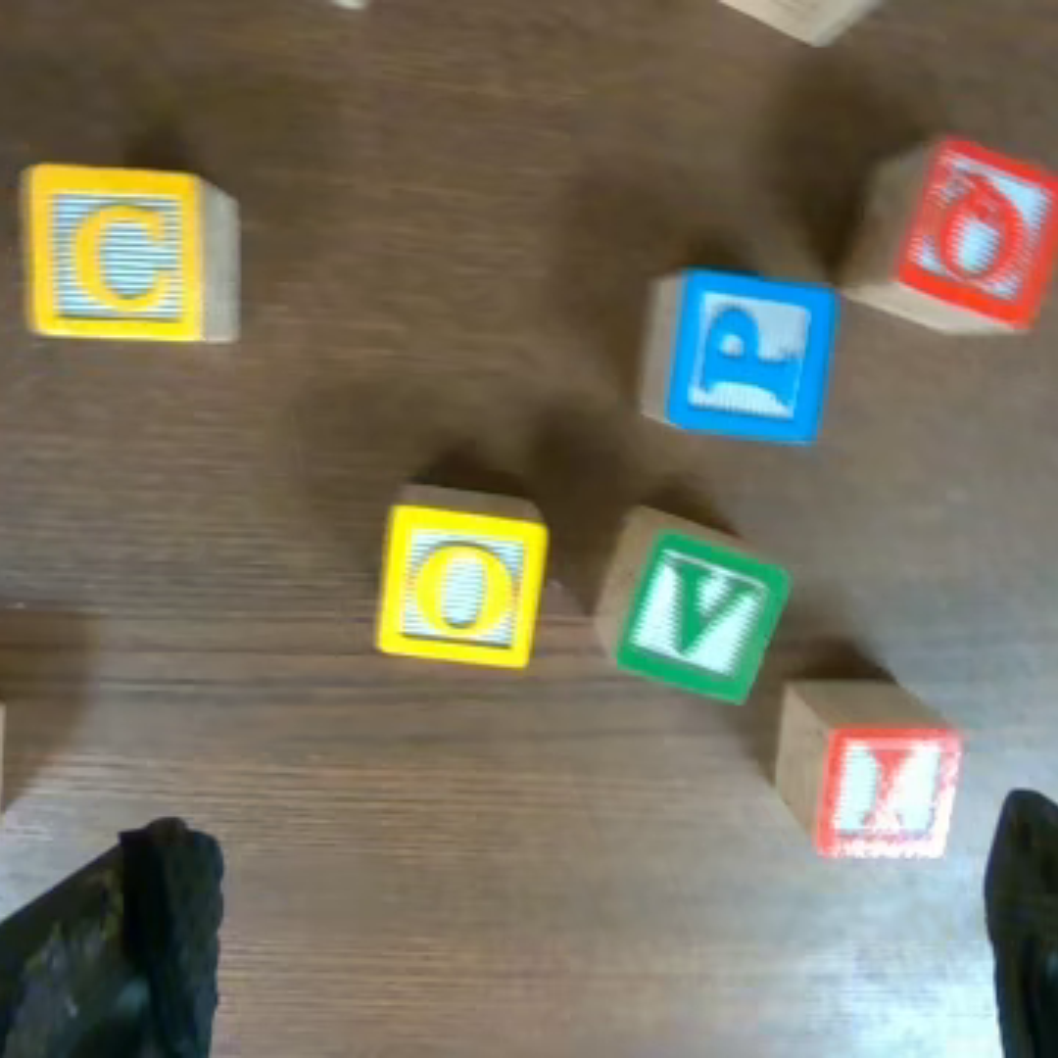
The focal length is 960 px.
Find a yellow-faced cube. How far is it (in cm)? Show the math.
Location: (462, 583)
Edges: (386, 567), (540, 586)
Span in pixels = √((540 − 386)² + (586 − 567)²) = 155 px
Physical span ≈ 3.1 cm
Distance = focal length × physical span ÷ span in pixels = 960 × 3.1 ÷ 155 = 19.2 cm
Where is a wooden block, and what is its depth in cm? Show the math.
Location: (868, 768)
Edges: (868, 683), (868, 856)
Span in pixels = 856 − 683 = 173 px
Physical span ≈ 3.9 cm
Distance = focal length × physical span ÷ span in pixels = 960 × 3.9 ÷ 173 = 21.6 cm
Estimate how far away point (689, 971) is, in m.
0.24
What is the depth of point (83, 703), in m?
0.22
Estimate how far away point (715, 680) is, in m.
0.20
